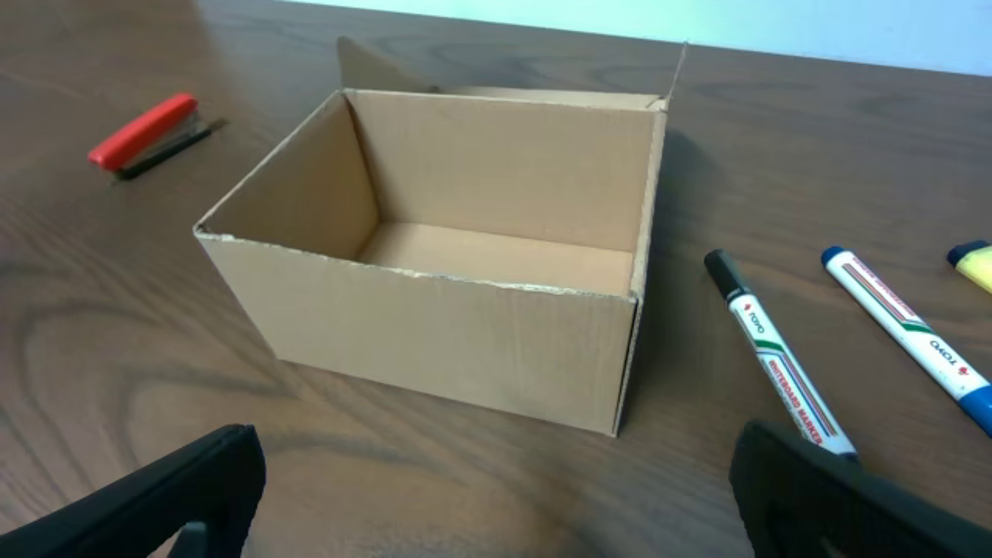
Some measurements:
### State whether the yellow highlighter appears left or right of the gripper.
right

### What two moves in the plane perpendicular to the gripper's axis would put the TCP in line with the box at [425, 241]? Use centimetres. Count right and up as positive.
(-4.6, -4.9)

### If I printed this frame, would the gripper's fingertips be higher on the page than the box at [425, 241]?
no

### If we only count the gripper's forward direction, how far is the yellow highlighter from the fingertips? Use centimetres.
19.1

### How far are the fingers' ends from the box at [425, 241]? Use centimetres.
25.8

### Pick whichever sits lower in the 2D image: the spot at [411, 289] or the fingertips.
the fingertips

